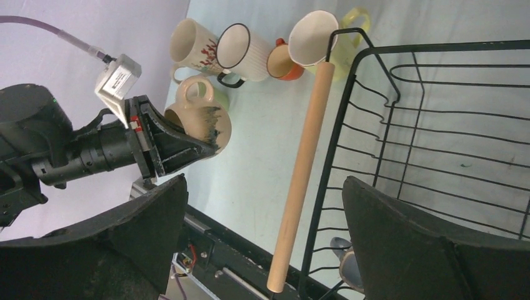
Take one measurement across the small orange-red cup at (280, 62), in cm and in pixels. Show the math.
Physical span ≈ 6.8 cm
Edge pixels: (272, 50), (292, 79)
Span in pixels = sqrt((292 - 272)^2 + (79 - 50)^2) = 35 px
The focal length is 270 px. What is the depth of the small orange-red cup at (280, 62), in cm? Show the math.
Depth = focal length * physical span / span in pixels = 270 * 6.8 / 35 = 52.5 cm
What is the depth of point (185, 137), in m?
0.369
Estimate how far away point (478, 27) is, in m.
0.364
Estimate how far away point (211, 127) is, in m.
0.399
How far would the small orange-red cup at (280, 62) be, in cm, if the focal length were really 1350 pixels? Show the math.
Depth = focal length * physical span / span in pixels = 1350 * 6.8 / 35 = 262.3 cm
